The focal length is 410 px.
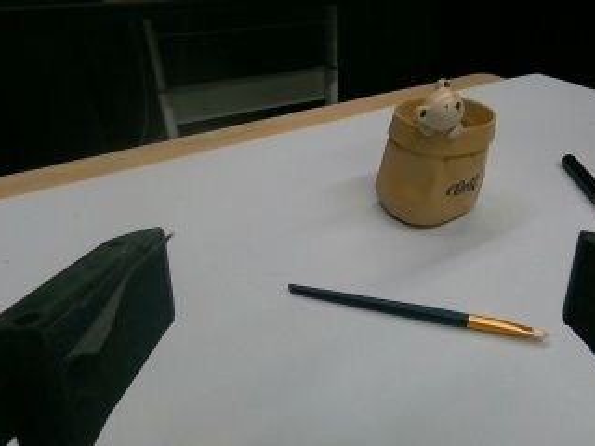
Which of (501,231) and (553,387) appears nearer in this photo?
(553,387)

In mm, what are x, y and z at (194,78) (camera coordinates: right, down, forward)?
(-408, -576, 1648)

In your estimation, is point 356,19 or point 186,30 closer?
point 186,30

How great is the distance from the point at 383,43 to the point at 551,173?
170.4 cm

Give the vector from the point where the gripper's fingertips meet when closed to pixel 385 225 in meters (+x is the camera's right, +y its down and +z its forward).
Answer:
(0.050, -0.006, 0.195)

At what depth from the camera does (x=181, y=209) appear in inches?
13.41

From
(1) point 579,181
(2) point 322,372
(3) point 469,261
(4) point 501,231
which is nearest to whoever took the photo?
(2) point 322,372

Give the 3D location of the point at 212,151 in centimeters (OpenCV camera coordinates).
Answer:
(-8.7, -7.5, 43.0)

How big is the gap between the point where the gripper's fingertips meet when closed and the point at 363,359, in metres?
0.120

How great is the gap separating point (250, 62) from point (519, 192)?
5.063ft

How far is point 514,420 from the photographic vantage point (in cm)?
17.8

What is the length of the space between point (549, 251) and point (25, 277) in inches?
14.10

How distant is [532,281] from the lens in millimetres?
250

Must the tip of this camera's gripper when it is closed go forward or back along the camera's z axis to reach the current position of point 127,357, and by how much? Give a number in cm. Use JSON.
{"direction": "back", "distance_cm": 3.8}

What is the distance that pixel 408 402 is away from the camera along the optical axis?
19.0 cm

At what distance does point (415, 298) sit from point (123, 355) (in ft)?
0.662

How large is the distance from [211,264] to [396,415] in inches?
6.11

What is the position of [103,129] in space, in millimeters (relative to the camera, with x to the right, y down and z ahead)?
(-718, -349, 1558)

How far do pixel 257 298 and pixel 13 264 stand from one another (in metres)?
0.174

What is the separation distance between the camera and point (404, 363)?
0.208 metres

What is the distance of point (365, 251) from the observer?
0.284 m

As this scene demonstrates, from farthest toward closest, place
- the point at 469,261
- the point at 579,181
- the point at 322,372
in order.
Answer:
the point at 579,181, the point at 469,261, the point at 322,372

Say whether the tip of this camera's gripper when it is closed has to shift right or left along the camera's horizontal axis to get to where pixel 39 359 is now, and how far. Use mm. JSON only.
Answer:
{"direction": "left", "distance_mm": 53}

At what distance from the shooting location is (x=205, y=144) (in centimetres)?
49.1

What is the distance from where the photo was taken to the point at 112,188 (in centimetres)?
37.4

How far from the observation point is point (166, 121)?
1.635 m

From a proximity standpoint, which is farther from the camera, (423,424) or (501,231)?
(501,231)
